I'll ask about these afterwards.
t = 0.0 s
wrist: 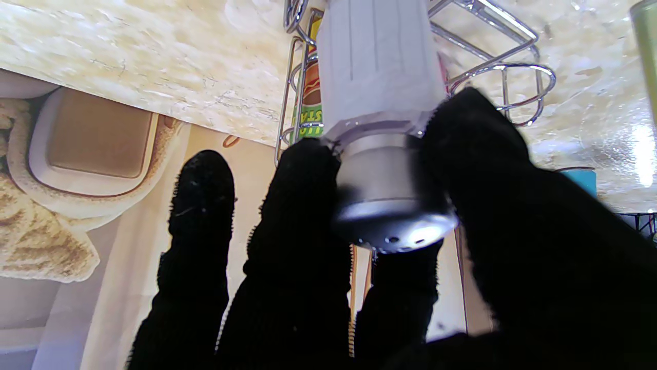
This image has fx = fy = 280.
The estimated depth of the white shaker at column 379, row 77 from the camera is 9.2 centimetres.
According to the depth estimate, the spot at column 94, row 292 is 27.5 centimetres from the camera.
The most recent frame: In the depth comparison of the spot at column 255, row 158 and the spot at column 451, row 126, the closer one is the spot at column 451, row 126.
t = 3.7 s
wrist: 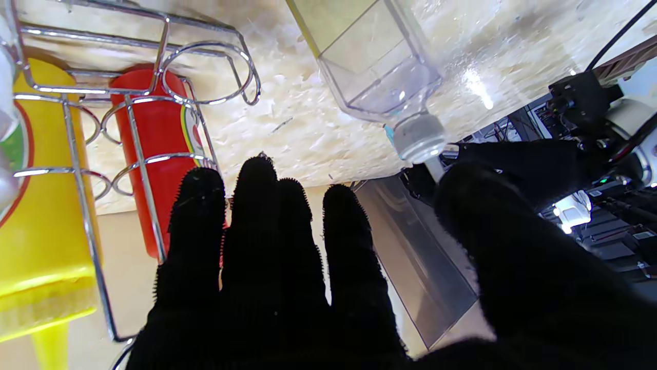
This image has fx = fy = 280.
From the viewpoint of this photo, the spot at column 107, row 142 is 24.0 centimetres away.
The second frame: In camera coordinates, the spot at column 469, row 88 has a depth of 43.7 centimetres.
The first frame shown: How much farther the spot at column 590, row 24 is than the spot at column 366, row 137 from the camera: 5.9 centimetres.
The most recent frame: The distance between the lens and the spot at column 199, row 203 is 8.7 centimetres.
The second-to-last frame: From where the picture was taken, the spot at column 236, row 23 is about 18.4 centimetres away.
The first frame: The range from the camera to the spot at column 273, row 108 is 31.1 centimetres.
